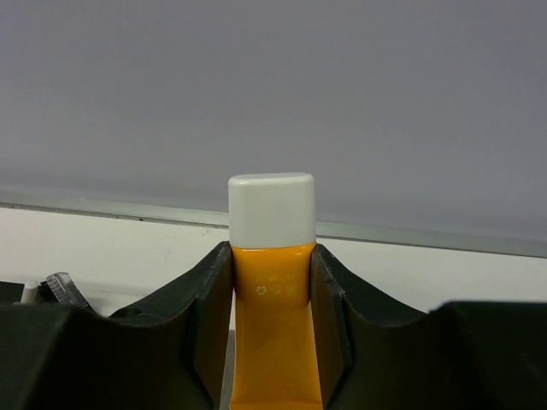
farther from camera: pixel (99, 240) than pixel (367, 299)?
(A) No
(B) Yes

(B) Yes

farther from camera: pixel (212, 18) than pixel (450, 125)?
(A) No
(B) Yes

(A) No

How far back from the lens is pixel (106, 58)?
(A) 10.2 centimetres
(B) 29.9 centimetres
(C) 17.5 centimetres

(B) 29.9 centimetres

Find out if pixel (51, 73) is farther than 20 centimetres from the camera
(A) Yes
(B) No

(A) Yes

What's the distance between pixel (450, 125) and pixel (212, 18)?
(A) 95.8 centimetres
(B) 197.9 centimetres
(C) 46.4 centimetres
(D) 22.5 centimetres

(D) 22.5 centimetres

